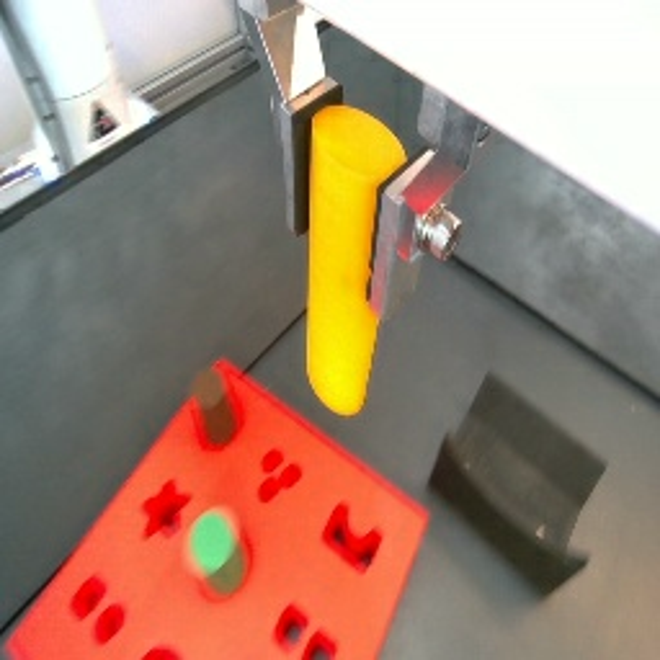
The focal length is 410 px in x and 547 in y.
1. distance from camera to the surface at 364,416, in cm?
43.4 centimeters.
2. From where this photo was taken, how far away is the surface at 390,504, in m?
0.338 meters.
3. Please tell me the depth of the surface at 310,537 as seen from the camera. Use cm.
32.5 centimeters.
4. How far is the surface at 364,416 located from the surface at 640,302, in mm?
317 millimeters.
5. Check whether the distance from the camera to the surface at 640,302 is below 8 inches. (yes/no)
No.
